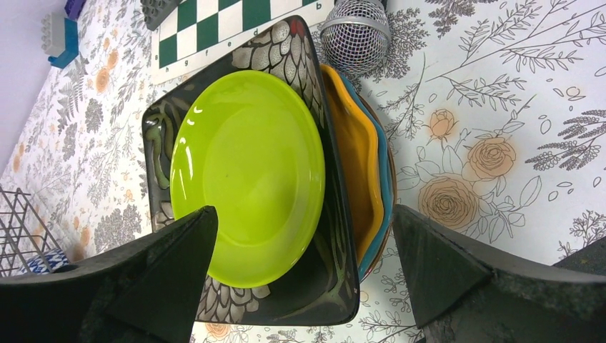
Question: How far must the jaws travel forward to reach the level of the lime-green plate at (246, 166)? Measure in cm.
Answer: 6.5

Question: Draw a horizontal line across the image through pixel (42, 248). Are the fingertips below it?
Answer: no

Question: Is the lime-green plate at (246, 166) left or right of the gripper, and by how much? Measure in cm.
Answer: left 4.1

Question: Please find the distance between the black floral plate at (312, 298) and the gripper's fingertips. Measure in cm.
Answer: 6.8

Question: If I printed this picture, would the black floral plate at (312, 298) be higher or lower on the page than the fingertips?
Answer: lower

